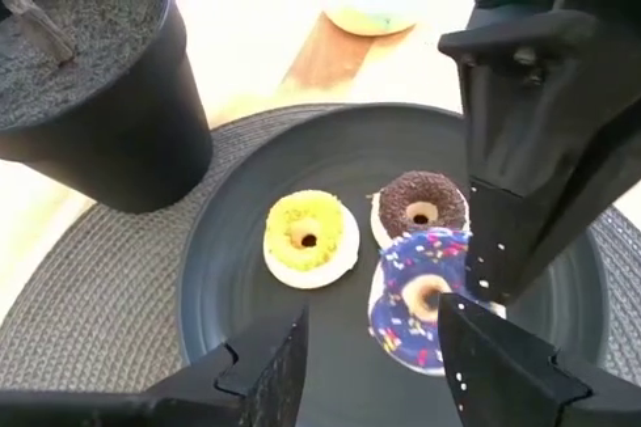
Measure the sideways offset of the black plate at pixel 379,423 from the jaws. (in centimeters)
Right 1.3 centimeters.
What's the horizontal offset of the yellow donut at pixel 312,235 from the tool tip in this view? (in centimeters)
Left 1.7 centimeters.
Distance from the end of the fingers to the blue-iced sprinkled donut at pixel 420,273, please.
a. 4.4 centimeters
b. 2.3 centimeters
a
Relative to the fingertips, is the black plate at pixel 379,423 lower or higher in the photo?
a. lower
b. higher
a
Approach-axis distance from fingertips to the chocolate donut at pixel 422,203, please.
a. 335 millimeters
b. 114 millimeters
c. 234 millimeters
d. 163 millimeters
b
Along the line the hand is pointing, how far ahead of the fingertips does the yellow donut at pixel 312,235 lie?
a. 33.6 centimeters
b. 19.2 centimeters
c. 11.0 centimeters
c
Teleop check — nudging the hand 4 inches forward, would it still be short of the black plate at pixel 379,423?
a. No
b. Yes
a
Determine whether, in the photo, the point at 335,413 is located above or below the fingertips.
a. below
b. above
a
